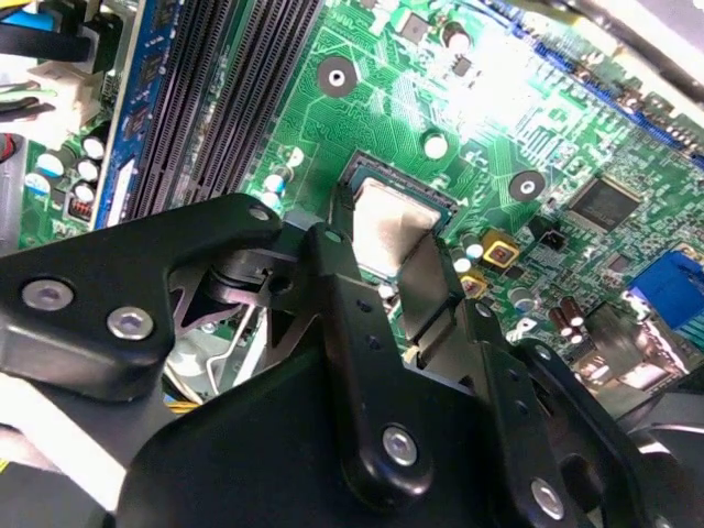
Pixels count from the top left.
<question>How far away from the viewer does the point at (526, 257) sit (mm)? No need to be exact. Number only.</question>
<answer>171</answer>
<question>Give me the direct distance from the point at (479, 240) to the point at (75, 274). Use mm. No need to be exact. Number only.</question>
<answer>131</answer>
<question>Can you tell me whether the point at (75, 274) or the point at (554, 289) is closer to the camera?</question>
<answer>point at (75, 274)</answer>
